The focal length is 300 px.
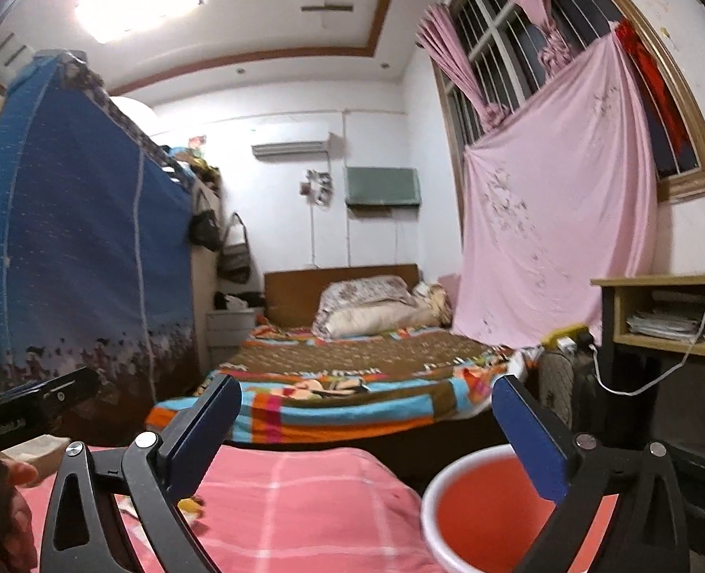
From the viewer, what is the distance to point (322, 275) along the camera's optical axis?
2.704 meters

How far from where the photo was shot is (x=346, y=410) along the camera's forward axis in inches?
28.52

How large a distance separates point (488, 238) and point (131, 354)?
6.427ft

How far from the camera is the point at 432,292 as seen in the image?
2.351 m

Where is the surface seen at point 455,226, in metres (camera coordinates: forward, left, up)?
(2.125, -0.763, 0.451)

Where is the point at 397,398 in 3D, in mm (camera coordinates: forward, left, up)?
(753, -119, -298)

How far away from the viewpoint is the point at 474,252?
1.776m

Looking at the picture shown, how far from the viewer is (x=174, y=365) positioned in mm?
1444

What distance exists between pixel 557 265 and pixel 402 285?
1370 millimetres

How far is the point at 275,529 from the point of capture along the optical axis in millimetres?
196

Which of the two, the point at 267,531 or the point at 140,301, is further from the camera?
the point at 140,301

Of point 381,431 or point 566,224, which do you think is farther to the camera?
point 566,224

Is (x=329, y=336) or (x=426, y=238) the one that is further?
(x=426, y=238)

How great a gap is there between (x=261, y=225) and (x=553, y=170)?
96.50 inches

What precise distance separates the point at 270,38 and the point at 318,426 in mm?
3347

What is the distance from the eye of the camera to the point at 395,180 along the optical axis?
2.817m

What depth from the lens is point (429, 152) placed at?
245.4cm
